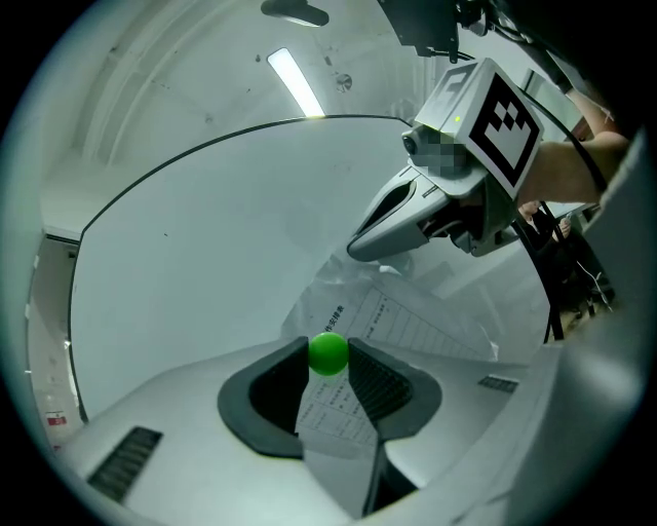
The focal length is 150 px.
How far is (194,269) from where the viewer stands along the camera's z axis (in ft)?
0.53

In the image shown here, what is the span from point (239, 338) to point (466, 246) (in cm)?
24.9

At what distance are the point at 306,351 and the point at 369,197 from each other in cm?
23.2

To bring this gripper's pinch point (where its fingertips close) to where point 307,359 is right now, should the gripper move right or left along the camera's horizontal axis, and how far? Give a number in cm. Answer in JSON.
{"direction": "left", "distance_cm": 2.3}

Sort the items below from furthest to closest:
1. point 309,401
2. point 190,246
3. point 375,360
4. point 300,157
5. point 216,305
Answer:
point 300,157, point 190,246, point 216,305, point 309,401, point 375,360

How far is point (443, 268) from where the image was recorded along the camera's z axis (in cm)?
20.2

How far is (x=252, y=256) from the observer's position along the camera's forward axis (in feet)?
0.58

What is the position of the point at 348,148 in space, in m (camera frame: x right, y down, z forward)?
(0.044, -0.250, 0.293)

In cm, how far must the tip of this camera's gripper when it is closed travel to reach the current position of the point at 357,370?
3.0

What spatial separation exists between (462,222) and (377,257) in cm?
8.1

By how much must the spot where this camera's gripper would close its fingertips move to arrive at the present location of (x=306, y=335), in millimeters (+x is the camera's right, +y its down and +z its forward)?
(-31, 22, 41)

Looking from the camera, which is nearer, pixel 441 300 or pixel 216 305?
pixel 216 305

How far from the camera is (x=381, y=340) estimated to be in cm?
15.5

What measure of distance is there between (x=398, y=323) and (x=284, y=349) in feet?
0.45

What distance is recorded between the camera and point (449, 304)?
180 mm

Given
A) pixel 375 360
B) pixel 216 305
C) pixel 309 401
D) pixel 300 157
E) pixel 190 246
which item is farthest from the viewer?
pixel 300 157

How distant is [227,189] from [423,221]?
277 mm

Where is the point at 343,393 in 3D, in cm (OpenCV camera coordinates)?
(1.5, 13.5, 13.1)

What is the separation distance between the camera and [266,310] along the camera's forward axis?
155mm

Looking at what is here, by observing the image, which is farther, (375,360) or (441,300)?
(441,300)

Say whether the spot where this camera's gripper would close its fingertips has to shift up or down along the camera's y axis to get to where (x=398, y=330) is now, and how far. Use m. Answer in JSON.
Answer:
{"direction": "down", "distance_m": 0.025}

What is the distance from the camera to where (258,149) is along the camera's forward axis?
264mm

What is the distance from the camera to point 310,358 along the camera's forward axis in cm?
9.9

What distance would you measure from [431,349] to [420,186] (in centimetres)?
18.2

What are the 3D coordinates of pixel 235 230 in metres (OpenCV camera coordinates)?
(-0.125, -0.043, 0.189)

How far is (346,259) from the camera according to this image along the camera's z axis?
7.44 inches

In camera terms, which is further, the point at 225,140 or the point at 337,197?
the point at 225,140
